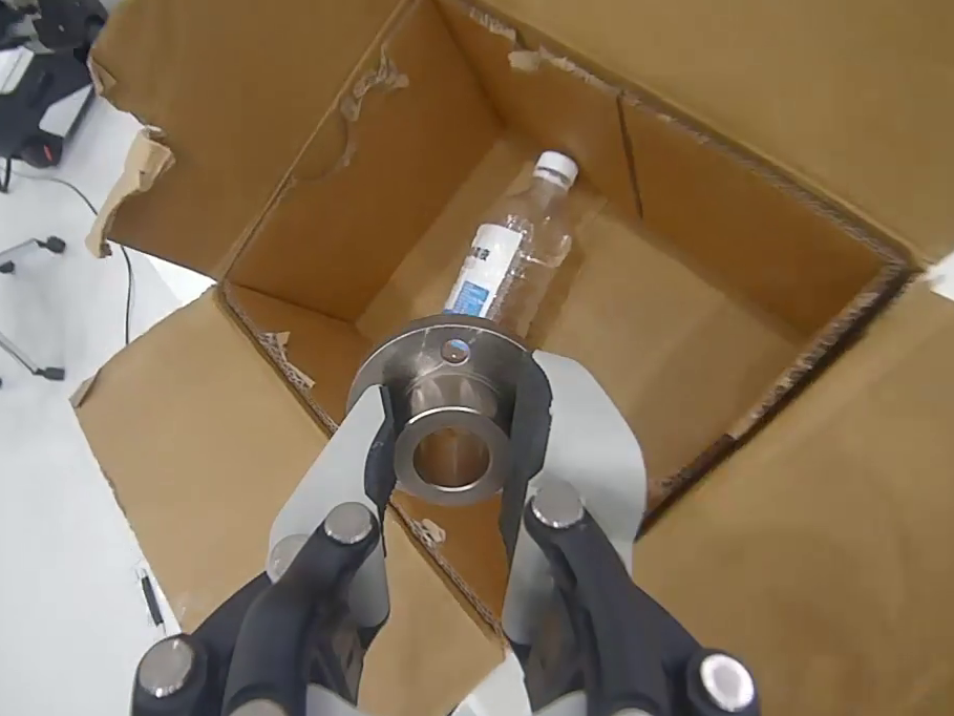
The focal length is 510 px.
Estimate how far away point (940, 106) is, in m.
0.148
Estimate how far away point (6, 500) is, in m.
1.804
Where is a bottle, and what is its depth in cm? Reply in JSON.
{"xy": [521, 243], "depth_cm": 37.0}
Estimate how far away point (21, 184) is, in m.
1.905
